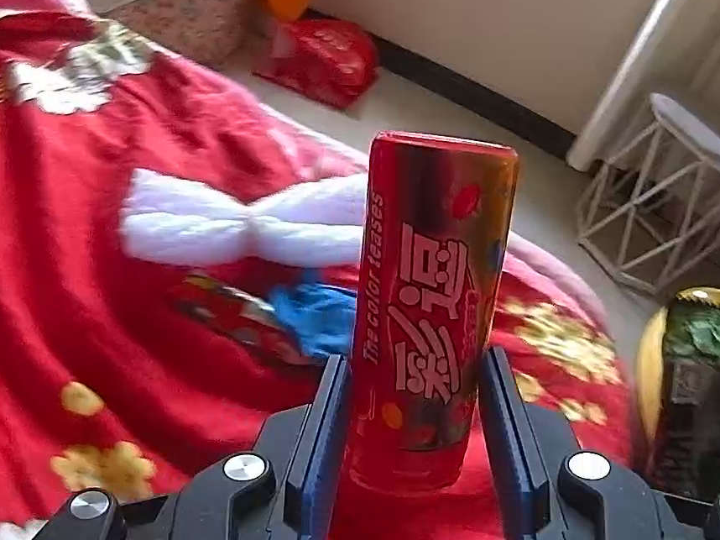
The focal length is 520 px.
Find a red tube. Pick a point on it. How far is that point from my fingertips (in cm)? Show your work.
Where the fingertips would meet: at (407, 384), depth ≈ 13.1 cm
Red tube: at (430, 301), depth ≈ 11.1 cm
Forward = object depth - fingertip depth = 11.1 - 13.1 = -2.0 cm
Right of the fingertips ≈ 0.5 cm
Down from the fingertips ≈ -2.4 cm
Total distance = √(forward² + right² + down²) = √((-2.0)² + 0.5² + (-2.4)²) = 3.2 cm
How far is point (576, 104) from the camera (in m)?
1.44
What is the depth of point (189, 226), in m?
0.25
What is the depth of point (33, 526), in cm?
14.8
